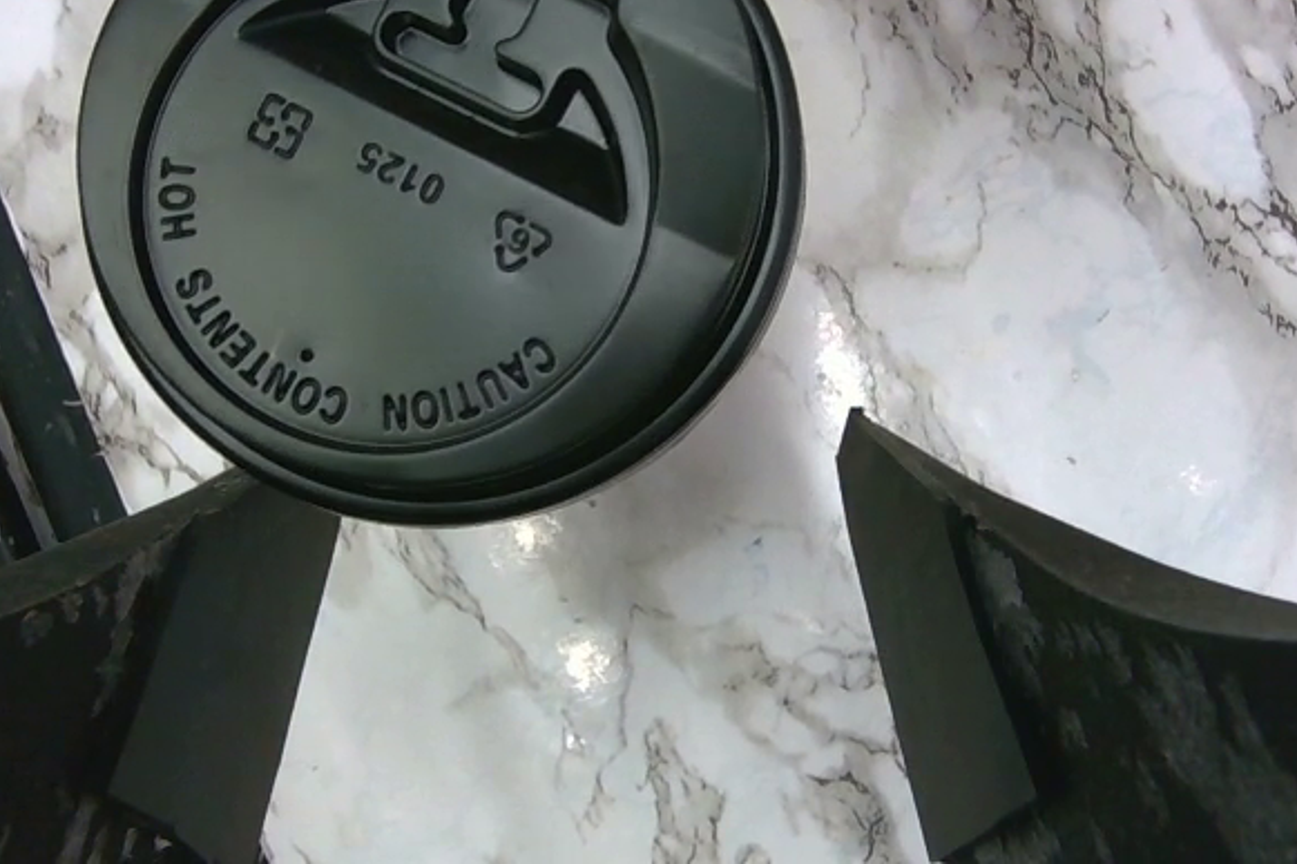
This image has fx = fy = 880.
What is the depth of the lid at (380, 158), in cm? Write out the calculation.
Real size ≈ 8.4 cm
Edges: (77, 158), (800, 158)
Apparent size = 800 - 77 = 723 px
Depth = focal length * real size / apparent size = 880 * 8.4 / 723 = 10.2 cm
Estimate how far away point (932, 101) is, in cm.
21.3
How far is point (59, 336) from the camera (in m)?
0.23
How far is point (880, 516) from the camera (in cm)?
12.8
